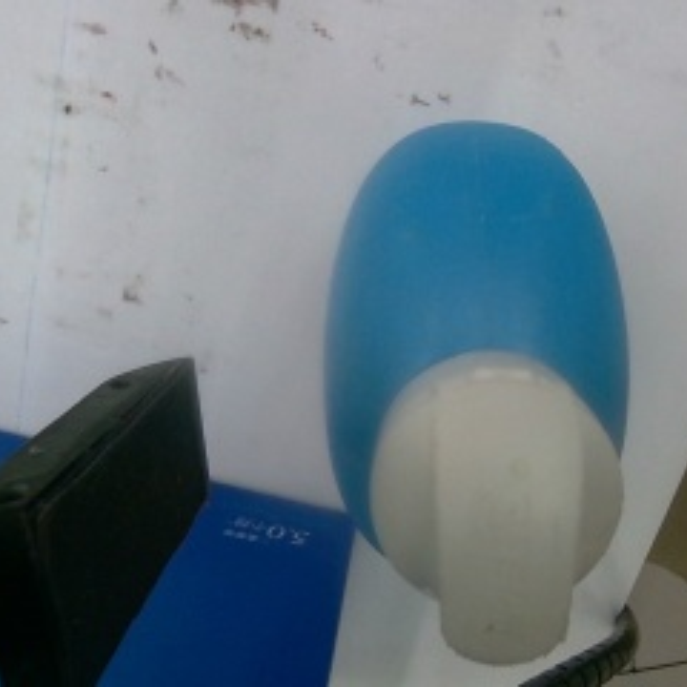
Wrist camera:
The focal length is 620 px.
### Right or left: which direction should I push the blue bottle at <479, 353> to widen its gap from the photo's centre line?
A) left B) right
B)

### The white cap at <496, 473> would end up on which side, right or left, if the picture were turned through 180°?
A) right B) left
B)

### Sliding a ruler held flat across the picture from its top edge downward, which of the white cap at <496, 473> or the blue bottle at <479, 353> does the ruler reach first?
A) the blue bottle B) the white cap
A)

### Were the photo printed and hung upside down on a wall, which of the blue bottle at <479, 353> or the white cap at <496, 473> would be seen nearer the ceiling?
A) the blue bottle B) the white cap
B)

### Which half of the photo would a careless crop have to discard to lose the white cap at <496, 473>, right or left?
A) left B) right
B)

